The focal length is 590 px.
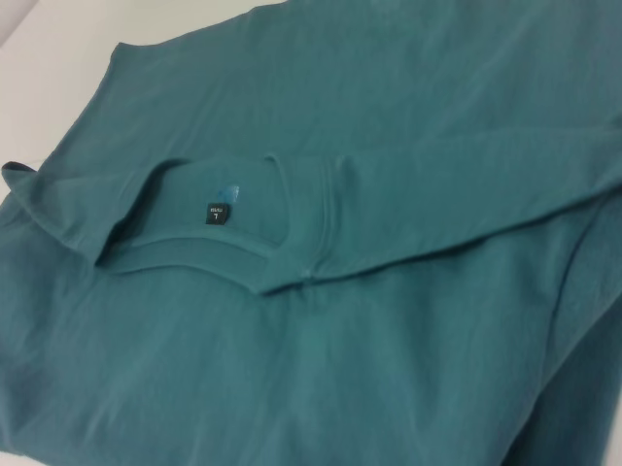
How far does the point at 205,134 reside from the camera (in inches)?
17.65

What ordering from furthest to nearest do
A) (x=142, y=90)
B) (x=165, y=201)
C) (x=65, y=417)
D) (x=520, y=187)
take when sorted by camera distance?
(x=142, y=90) → (x=165, y=201) → (x=65, y=417) → (x=520, y=187)

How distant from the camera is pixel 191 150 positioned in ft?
1.453

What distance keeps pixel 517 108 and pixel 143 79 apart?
1.271 ft

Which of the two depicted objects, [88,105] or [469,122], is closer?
[469,122]

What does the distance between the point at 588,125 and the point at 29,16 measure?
956 mm

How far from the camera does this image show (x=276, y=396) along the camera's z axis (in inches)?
10.64

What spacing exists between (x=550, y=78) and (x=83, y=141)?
0.413 m

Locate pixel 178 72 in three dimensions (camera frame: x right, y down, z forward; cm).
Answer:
(-12.6, -15.0, 54.2)

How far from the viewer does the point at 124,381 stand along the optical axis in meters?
0.322

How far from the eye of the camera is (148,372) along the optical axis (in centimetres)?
31.7

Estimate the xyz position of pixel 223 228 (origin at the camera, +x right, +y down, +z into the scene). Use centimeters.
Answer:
(-5.8, -0.5, 36.4)

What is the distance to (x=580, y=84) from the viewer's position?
0.979 feet

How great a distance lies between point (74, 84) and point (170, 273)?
0.394 m

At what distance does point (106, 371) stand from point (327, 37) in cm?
28.5

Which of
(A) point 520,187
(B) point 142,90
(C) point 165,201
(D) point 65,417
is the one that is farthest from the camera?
(B) point 142,90

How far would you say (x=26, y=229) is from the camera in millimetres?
489

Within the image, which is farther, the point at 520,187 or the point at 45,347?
the point at 45,347

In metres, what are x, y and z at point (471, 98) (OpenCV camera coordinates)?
(0.087, -0.077, 0.330)

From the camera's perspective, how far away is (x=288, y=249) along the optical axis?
0.324 meters

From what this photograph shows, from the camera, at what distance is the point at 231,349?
0.299 metres

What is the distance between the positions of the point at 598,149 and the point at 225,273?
0.202m

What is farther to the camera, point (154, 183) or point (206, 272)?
point (154, 183)
